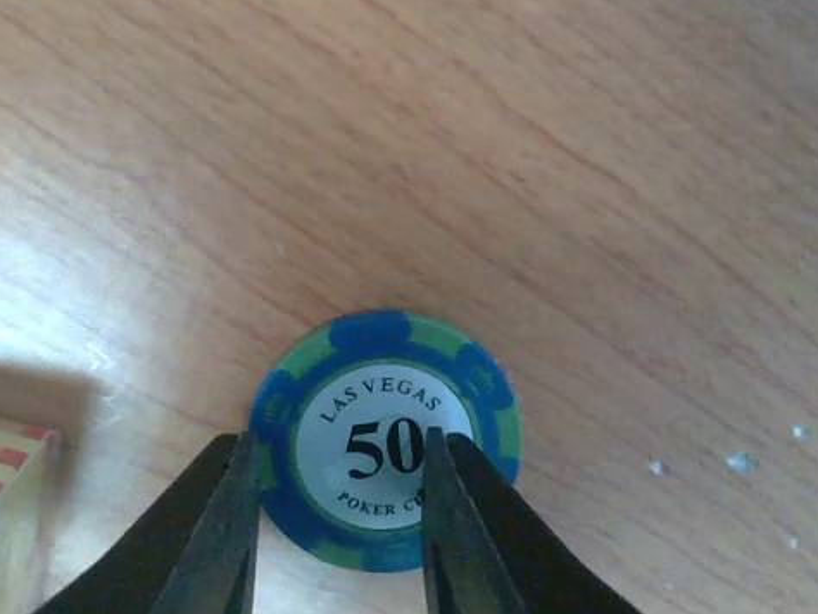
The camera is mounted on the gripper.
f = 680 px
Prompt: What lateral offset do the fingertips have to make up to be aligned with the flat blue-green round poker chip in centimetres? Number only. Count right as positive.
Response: 0.6

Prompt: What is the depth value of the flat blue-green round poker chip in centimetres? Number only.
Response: 9.6

